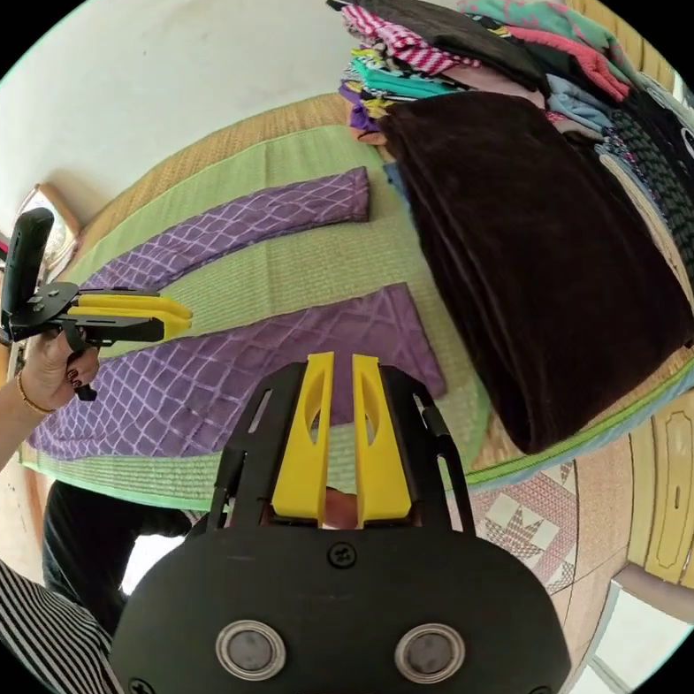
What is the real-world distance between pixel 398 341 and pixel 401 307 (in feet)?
0.11

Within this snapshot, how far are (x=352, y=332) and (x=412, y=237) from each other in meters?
0.14

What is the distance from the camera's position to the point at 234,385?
0.22m

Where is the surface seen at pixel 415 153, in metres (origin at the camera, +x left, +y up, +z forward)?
(-0.061, 0.173, 0.180)

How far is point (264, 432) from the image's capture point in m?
0.07

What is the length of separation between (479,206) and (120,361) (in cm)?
43.7

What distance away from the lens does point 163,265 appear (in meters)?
0.31

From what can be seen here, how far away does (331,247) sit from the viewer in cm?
27.6

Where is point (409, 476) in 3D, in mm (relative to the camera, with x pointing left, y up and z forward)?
(-18, -37, 65)

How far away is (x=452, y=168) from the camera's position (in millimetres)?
169

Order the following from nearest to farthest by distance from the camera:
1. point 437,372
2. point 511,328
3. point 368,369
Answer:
point 368,369, point 511,328, point 437,372

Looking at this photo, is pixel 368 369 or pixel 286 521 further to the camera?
pixel 368 369

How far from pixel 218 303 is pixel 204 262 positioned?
0.265ft

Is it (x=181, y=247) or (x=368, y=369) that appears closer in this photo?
(x=368, y=369)

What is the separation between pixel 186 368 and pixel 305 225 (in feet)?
0.70

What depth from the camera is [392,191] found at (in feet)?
0.98

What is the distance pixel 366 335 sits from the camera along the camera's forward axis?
224 mm

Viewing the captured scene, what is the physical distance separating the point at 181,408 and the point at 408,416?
0.24m

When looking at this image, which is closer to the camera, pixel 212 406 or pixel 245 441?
pixel 245 441

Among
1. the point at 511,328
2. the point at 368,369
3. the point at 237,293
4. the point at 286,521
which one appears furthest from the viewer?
the point at 237,293

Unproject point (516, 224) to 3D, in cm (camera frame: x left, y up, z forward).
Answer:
(-13.0, 9.5, 15.3)

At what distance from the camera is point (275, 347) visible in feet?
0.75

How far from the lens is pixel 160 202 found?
406 millimetres
